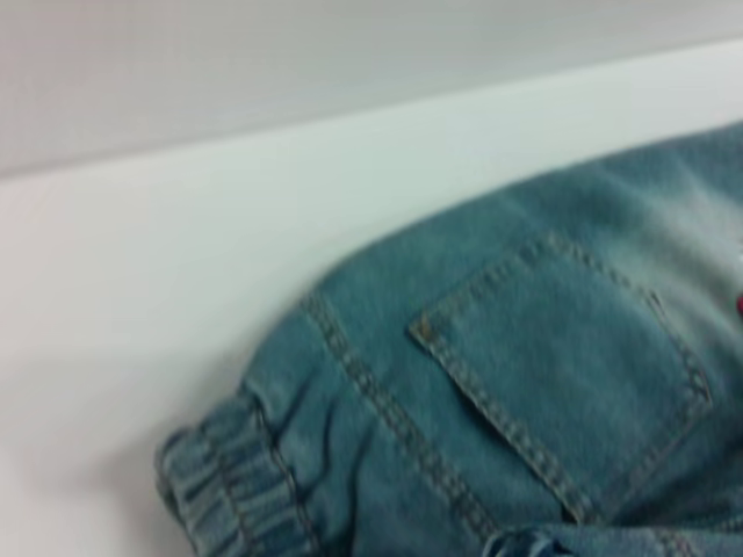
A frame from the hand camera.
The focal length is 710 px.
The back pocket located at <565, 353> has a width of 11.9 cm.
